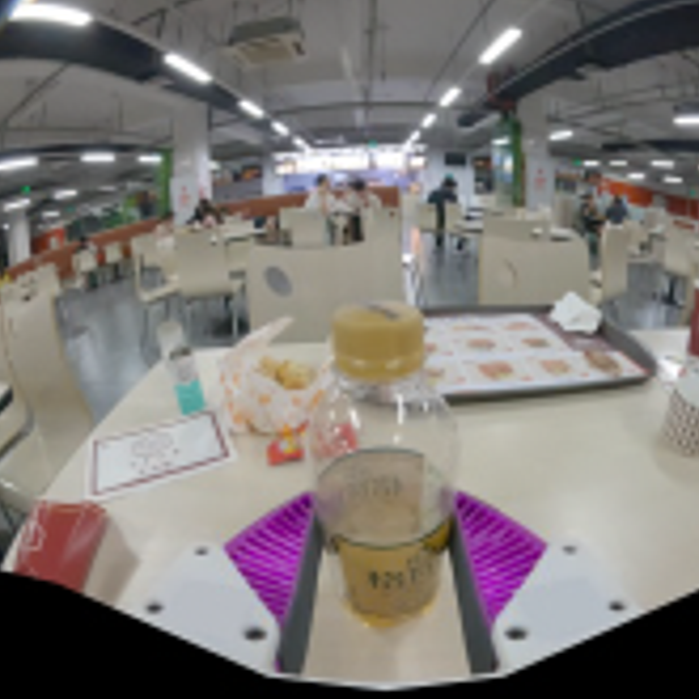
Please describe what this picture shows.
A gripper with purple ridged fingers is positioned around a partly filled bottle on a table with a tray and food packaging, in a large dining hall where several people are seated in the background.
depth from camera for the spot at pixel (349, 252)
A rough figure will do.
It's about 77 cm away.
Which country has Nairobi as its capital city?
Kenya.
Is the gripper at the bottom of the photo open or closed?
It is open.
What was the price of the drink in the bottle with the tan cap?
The photo cannot tell.
I want to know how far the paper sheet at (158, 451) is from the camera. A rough figure will do.
I'd estimate 34 cm.
Which is closer: the flat tray at (535, 353), the white table at (590, 476)?
The white table is closer.
